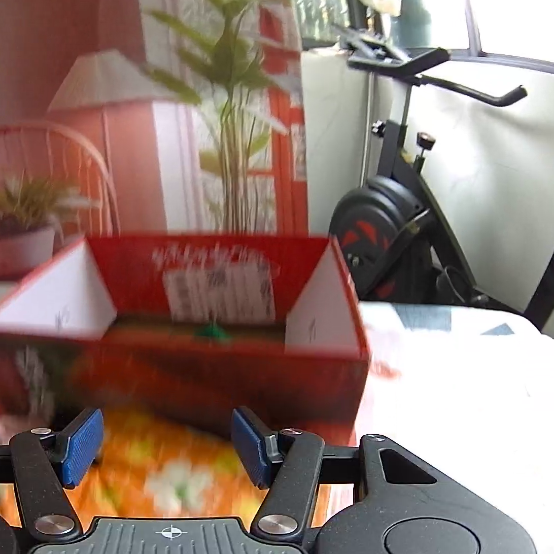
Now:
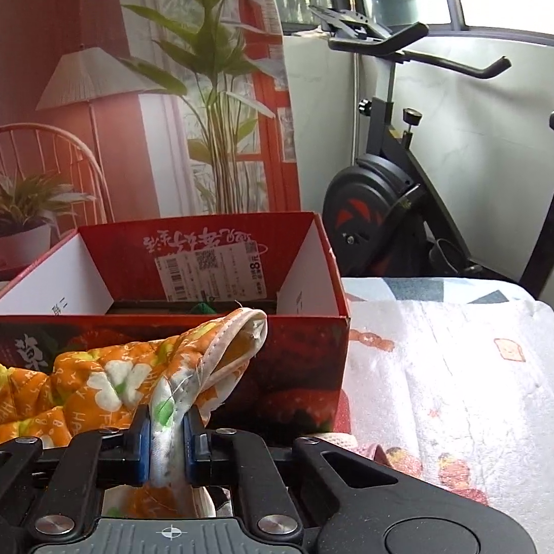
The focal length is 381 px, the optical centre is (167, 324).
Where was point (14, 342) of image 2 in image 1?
[15, 353]
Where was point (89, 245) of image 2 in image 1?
[95, 256]
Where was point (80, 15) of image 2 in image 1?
[99, 18]
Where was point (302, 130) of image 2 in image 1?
[314, 148]
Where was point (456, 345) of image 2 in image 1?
[463, 378]
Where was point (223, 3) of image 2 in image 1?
[244, 15]
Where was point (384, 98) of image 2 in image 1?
[398, 121]
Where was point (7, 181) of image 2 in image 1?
[13, 182]
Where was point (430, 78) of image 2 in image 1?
[445, 103]
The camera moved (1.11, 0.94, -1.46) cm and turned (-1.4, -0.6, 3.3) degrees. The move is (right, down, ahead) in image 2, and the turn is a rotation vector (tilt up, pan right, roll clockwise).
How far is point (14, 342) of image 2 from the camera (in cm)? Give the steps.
Same point in image 1: (15, 353)
Lens distortion: too large to triangulate
Estimated depth ≈ 30.4 cm
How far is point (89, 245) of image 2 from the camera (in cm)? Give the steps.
Same point in image 1: (95, 256)
Lens distortion: small
Without the rotation = (95, 256) rotated by (1.4, 0.6, -3.3) degrees = (95, 251)
Disparity in x = 95 - 89 = 6 px, too small to triangulate
Estimated depth ≈ 49.1 cm
